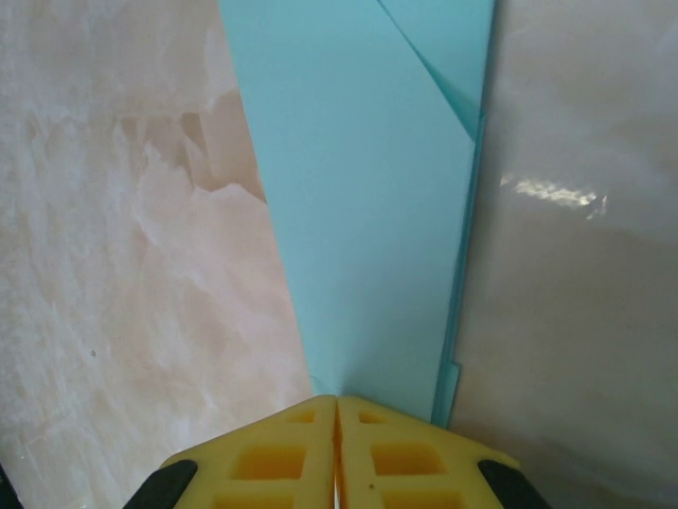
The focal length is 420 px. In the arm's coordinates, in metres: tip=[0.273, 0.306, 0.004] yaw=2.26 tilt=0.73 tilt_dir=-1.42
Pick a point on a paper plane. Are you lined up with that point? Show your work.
Paper plane: at (360, 211)
Spot straight below the gripper: (342, 416)
Error right in the picture ~ 0.007 m
Error up in the picture ~ 0.045 m
Picture right, in the arm's axes = (cos(yaw), sin(yaw)) = (cos(2.26), sin(2.26)) = (-0.636, 0.772)
Picture up, in the arm's axes = (-sin(yaw), cos(yaw)) = (-0.772, -0.636)
Move = error right * picture right + error up * picture up = 0.007 * (-0.636, 0.772) + 0.045 * (-0.772, -0.636) = (-0.039, -0.023) m
Goal = tip + move = (0.273, 0.306) + (-0.039, -0.023) = (0.234, 0.283) m
Length of the move = sqrt((-0.039)**2 + (-0.023)**2) = 0.045 m
Lined up (within 0.02 m)? 0.045 >= 0.02, so no
